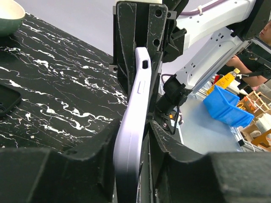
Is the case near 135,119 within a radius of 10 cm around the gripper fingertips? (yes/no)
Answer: yes
